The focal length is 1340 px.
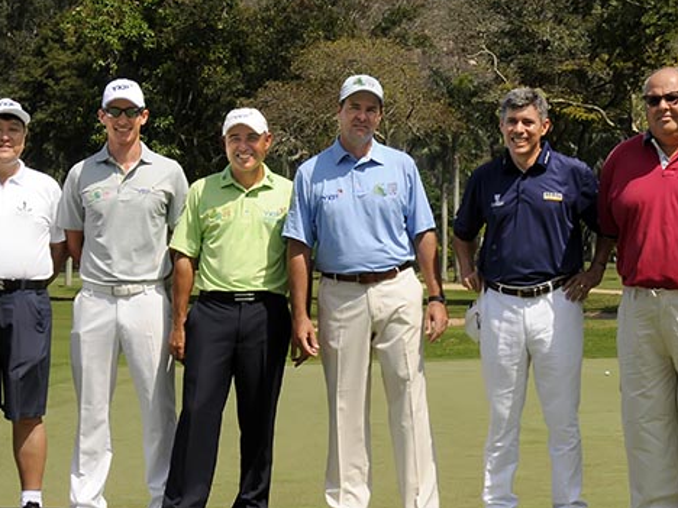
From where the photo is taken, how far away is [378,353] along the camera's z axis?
6.72m

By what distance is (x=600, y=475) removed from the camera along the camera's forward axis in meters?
8.07

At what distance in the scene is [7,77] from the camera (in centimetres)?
5632

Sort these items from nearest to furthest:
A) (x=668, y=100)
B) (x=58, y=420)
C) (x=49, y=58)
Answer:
(x=668, y=100) → (x=58, y=420) → (x=49, y=58)

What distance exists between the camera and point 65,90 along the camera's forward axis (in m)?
43.7

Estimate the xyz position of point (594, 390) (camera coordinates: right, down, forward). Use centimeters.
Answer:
(240, 128, 1256)

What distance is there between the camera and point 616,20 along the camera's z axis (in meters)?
29.5

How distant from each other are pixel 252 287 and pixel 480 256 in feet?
3.75

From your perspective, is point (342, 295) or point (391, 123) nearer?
point (342, 295)

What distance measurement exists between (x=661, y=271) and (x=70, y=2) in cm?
5439

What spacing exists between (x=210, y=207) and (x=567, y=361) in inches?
74.7

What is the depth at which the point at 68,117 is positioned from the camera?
43.8 metres

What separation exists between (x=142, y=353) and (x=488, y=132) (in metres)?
44.2

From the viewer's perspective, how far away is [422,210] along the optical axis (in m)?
6.68

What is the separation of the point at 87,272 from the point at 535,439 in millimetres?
3919

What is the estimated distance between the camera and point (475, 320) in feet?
22.2

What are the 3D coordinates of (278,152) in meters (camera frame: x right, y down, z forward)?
(-1.88, -3.17, 42.11)

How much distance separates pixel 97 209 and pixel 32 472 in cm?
139

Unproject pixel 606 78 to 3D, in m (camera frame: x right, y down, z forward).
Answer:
(7.79, -5.11, 39.01)

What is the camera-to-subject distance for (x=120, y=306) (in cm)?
680

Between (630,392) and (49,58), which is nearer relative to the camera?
(630,392)

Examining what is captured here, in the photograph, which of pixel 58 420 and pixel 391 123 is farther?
pixel 391 123

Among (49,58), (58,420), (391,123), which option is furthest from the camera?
(49,58)
